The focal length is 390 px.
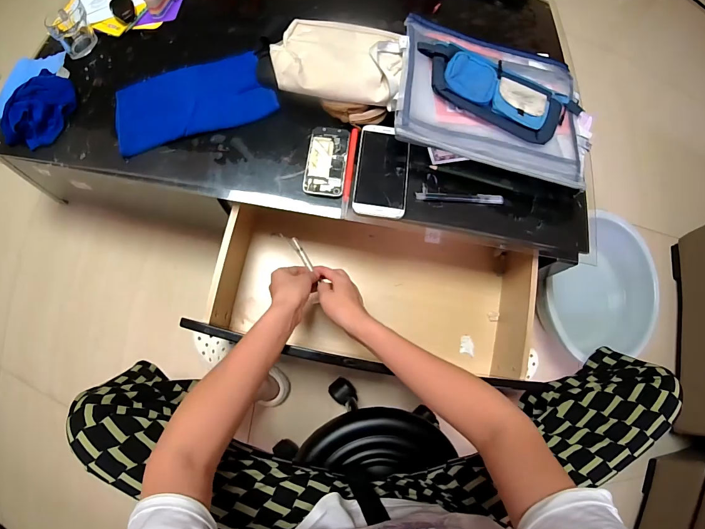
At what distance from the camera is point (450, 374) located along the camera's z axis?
0.426 meters

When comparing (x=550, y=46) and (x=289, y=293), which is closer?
(x=289, y=293)

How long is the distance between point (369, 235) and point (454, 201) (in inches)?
9.07

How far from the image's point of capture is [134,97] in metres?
0.565

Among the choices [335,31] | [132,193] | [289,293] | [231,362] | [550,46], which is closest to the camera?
[231,362]

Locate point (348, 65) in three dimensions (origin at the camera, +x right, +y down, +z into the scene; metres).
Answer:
(-0.006, -0.303, 0.538)

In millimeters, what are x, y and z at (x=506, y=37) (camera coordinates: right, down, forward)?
(321, -457, 648)

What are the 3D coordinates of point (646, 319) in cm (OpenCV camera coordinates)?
(74.3, 15.8, 76.5)

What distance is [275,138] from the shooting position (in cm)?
57.5

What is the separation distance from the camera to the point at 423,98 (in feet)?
1.793

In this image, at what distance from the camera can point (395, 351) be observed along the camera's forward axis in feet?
1.545

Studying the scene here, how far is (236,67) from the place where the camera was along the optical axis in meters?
0.590

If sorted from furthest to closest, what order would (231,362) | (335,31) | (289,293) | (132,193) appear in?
(132,193) → (335,31) → (289,293) → (231,362)

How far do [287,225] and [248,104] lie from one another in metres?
0.254

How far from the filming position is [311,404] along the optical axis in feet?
2.736

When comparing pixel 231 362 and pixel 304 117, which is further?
pixel 304 117

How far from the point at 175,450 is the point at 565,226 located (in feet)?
2.104

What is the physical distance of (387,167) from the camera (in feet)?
2.017

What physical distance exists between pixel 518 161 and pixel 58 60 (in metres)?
0.972

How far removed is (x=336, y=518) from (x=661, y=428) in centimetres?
47.0

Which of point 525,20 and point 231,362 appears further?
point 525,20

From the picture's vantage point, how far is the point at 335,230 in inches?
29.85

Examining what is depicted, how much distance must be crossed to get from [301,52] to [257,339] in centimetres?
43.3
